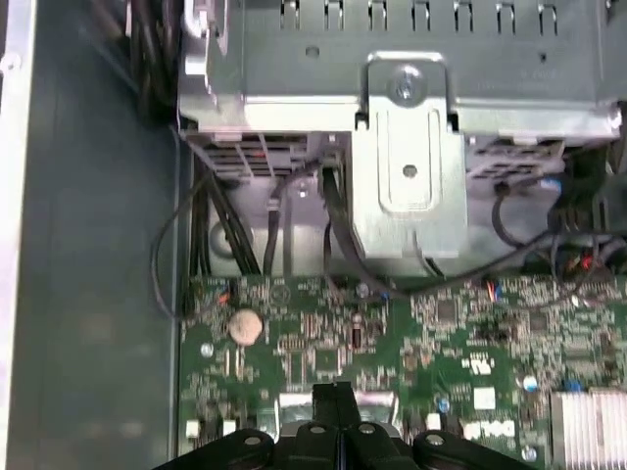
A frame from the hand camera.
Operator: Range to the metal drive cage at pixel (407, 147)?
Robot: approx. 16.3 cm
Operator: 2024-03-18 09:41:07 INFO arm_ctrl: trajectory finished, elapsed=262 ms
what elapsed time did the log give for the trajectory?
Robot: The log gave an elapsed time of 262 ms.
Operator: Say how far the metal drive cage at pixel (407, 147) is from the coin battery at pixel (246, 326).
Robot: approx. 13.7 cm
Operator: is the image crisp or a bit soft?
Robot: It's a bit soft, with fine details on the board looking blurry.
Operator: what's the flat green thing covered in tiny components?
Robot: It's a printed circuit board.
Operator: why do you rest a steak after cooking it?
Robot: Resting helps the meat hold onto its juices when you slice it.
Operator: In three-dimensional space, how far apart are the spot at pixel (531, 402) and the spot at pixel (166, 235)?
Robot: approx. 24.0 cm
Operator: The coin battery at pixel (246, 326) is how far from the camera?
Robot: approx. 23.0 cm
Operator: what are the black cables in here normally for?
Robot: carrying power or data
